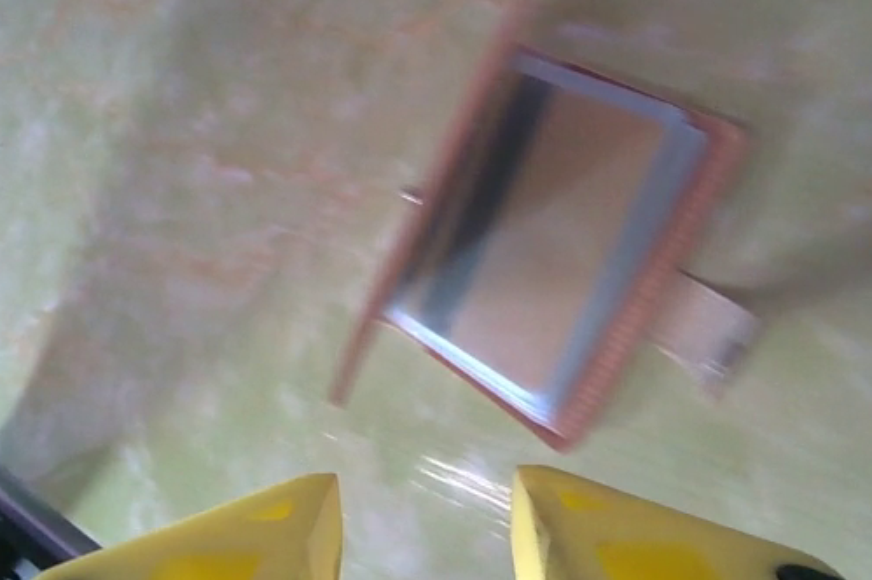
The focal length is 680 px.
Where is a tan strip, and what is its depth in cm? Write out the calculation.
Location: (713, 322)
Endpoints: (681, 363), (721, 293)
Apparent size = sqrt((721 - 681)^2 + (363 - 293)^2) = 81 px
True size ≈ 2.2 cm
Distance from the camera = focal length * true size / apparent size = 680 * 2.2 / 81 = 18.5 cm
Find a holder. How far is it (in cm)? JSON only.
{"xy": [547, 252], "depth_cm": 21.0}
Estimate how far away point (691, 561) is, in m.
0.069
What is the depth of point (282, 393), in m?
0.269
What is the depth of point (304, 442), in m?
0.262
